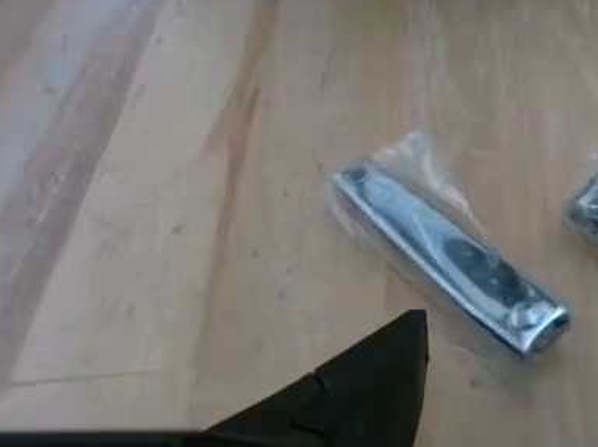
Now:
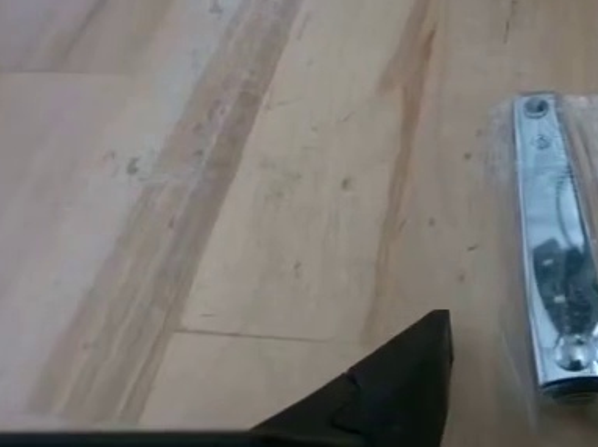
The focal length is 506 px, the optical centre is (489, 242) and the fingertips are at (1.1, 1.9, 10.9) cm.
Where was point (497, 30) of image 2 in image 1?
[314, 82]
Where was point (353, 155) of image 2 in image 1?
[182, 205]
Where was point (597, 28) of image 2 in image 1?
[400, 73]
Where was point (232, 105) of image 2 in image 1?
[65, 174]
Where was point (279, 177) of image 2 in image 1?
[112, 232]
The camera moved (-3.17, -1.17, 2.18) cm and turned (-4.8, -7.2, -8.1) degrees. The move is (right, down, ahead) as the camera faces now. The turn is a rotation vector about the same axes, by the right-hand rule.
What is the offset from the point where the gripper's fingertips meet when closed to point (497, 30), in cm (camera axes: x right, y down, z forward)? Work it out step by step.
Match in image 1: (314, 82)
Lens distortion: small
With the camera's turn undone = (314, 82) rotated by (4.8, 7.2, 8.1) degrees = (405, 21)
Disparity in x = 405 - 497 = -92 px
Pixels from centre = 405 - 489 = -84 px
Depth = (focal length * move right - pixels from centre * move ahead) / disparity = (506 * (-3.17) - (-84) * 2.18) / (-92) = (-1604.02 - (-183.12)) / (-92) = -1420.9 / (-92) = 15.4 cm
Right of the camera = (x - centre x) * depth / focal length = (497 - 489) * 15.4 / 506 = 0.2 cm
Down from the camera = (y - centre y) * depth / focal length = (30 - 242) * 15.4 / 506 = -6.5 cm
From the fingertips = (right, down, depth) - fingertips = (0.2, -6.5, 15.4) - (1.1, 1.9, 10.9) = (-0.9, -8.4, 4.5) cm
If I closed now, would that point be between the fingertips? no
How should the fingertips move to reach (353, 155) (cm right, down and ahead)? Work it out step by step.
Match in image 1: (182, 205)
Lens distortion: small
With the camera's turn undone = (182, 205) rotated by (4.8, 7.2, 8.1) degrees = (270, 129)
Disparity in x = 270 - 353 = -83 px
Pixels from centre = 270 - 489 = -219 px
Depth = (focal length * move right - pixels from centre * move ahead) / disparity = (506 * (-3.17) - (-219) * 2.18) / (-83) = (-1604.02 - (-477.42)) / (-83) = -1126.6 / (-83) = 13.6 cm
Right of the camera = (x - centre x) * depth / focal length = (353 - 489) * 13.6 / 506 = -3.7 cm
Down from the camera = (y - centre y) * depth / focal length = (155 - 242) * 13.6 / 506 = -2.3 cm
From the fingertips = (right, down, depth) - fingertips = (-3.7, -2.3, 13.6) - (1.1, 1.9, 10.9) = (-4.8, -4.2, 2.7) cm
If I closed now, would that point be between the fingertips? no
